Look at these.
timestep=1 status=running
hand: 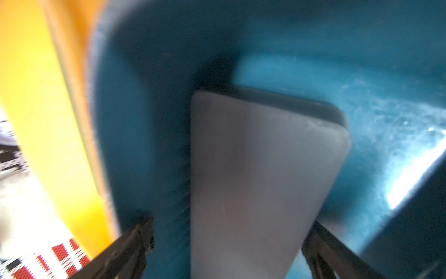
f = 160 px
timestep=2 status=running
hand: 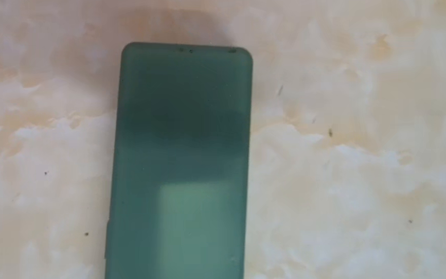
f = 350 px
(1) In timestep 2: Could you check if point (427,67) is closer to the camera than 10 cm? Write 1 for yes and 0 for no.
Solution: 0
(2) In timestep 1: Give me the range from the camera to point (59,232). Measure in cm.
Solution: It's about 23.7 cm away.
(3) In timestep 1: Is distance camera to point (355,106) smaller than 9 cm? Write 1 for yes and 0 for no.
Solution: 1
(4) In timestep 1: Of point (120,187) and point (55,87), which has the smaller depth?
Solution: Should be point (120,187).
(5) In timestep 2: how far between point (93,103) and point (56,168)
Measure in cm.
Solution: About 4.1 cm, straight-line.
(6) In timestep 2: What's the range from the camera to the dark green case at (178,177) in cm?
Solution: Estimated at 17.6 cm.
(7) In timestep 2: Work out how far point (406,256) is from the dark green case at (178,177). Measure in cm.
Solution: Just about 12.8 cm.
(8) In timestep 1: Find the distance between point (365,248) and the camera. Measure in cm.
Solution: 8.3 cm or so.
